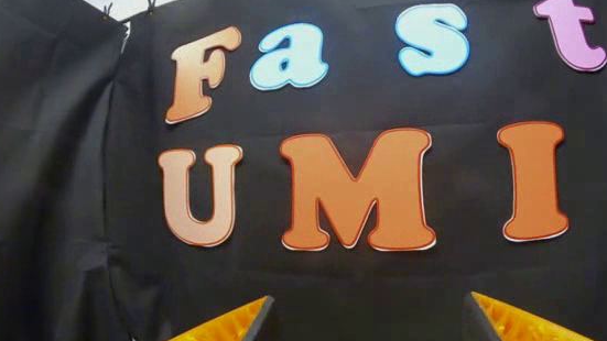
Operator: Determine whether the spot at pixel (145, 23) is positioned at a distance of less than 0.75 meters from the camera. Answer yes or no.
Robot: no
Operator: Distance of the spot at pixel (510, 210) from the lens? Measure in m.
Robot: Roughly 0.672 meters from the viewpoint.
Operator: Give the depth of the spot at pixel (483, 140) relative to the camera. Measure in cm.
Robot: The camera is 71.5 centimeters from the spot at pixel (483, 140).
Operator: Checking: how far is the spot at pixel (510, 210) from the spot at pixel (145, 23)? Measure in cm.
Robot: ~143.3 centimeters
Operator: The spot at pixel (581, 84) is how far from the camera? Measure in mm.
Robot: Around 640 millimeters.
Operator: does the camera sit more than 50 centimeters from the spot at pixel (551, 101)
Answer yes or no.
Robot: yes
